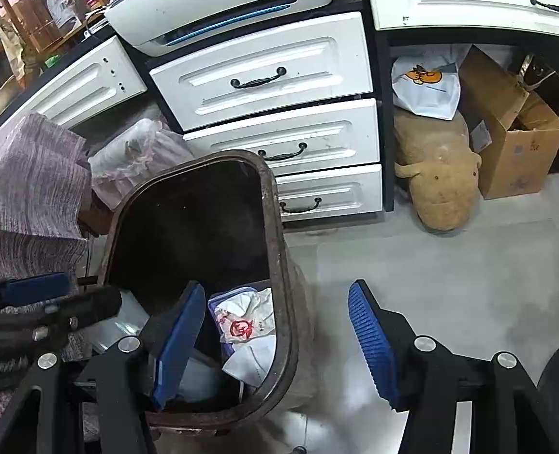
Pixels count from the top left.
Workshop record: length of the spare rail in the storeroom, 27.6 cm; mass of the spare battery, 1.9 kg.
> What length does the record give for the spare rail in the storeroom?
The record gives a length of 27.6 cm for the spare rail.
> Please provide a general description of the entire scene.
A large dark bin with some crumpled light-coloured items inside stands on a grey floor, with black and blue gripper fingers visible in the foreground. Behind it are white drawers with dark handles set in a dark frame. To the right, a tan plush object, a white bag and an open cardboard box rest beneath the furniture.
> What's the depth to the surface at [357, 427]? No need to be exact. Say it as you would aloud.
fifty-six centimetres
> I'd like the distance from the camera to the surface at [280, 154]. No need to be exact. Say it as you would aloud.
sixty-six centimetres
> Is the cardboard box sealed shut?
No, it is open.
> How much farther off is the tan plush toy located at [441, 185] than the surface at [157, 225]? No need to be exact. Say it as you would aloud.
twenty-five centimetres
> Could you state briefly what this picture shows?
The picture shows a robotic gripper near a dark open bin on a grey floor, with white drawers and assorted stored items in the background.
